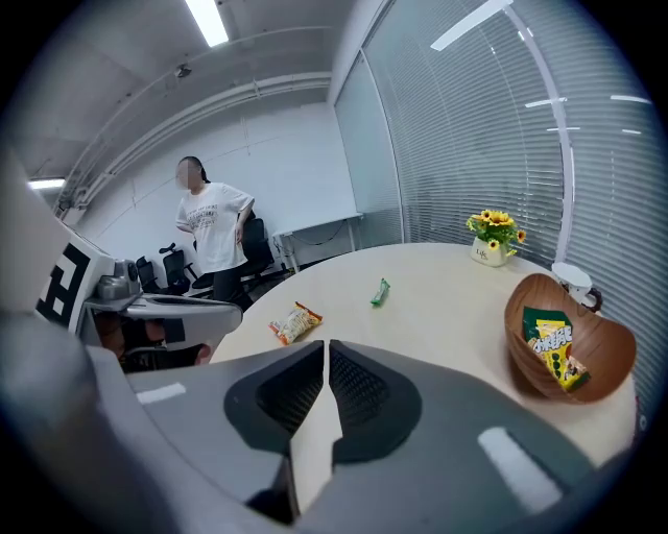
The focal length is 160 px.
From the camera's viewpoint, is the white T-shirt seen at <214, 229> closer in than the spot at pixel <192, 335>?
no
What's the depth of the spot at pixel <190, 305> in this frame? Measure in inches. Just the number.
4.2
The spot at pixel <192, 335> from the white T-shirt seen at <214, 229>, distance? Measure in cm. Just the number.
132.1
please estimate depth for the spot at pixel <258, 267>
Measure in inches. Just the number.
76.0
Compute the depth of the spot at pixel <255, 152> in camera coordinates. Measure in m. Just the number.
1.845
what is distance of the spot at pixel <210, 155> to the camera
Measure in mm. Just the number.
1746
